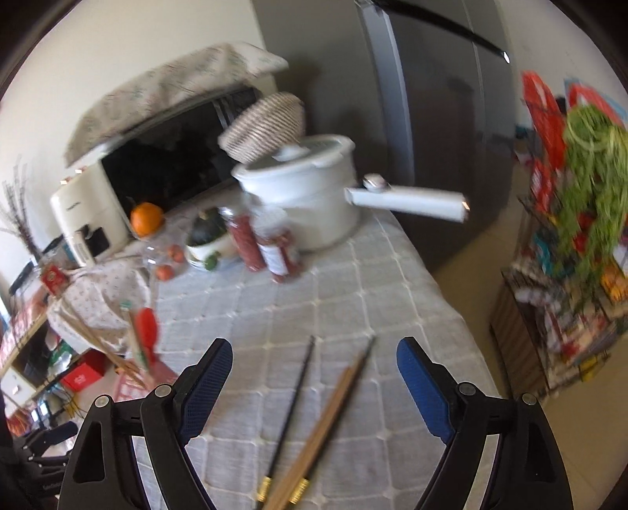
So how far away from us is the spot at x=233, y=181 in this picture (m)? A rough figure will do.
roughly 0.59 m
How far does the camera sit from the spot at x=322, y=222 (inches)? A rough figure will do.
roughly 16 in
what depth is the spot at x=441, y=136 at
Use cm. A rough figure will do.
roughly 45 cm
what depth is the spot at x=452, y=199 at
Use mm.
roughly 315 mm
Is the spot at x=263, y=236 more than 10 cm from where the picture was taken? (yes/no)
yes
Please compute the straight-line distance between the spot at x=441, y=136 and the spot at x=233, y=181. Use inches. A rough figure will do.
roughly 22 in
